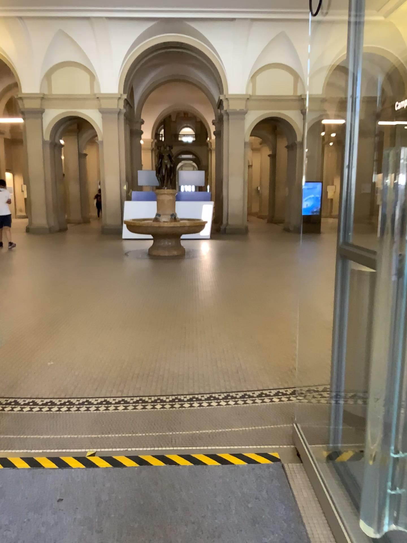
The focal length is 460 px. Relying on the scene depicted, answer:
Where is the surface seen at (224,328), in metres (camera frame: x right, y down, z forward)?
(0.21, 0.61, 4.75)

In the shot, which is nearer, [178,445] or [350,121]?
[350,121]

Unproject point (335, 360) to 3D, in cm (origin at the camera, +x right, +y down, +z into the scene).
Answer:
(70, 48, 244)

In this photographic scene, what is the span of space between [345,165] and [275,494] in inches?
63.4

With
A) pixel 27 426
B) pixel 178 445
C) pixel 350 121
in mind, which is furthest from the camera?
pixel 27 426

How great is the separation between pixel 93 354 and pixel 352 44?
3.07 metres

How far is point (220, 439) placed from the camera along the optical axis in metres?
2.65

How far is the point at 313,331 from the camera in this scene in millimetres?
4695

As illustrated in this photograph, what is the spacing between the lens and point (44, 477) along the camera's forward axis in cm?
230

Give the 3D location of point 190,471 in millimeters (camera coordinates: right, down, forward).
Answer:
(-70, 1036, 2354)

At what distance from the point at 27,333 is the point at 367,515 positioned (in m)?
3.75

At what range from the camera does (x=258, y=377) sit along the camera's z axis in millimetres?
3529

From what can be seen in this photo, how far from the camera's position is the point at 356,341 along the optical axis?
3531 millimetres

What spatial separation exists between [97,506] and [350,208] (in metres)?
1.84

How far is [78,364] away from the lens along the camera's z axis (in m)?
3.76

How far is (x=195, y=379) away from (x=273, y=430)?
898 mm

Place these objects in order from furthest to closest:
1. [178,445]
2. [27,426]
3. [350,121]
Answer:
[27,426] → [178,445] → [350,121]

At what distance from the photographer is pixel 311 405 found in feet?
10.1

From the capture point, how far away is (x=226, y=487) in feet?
7.27

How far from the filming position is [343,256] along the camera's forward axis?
2.25 metres

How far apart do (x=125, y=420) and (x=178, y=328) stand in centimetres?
192

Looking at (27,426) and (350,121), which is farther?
(27,426)
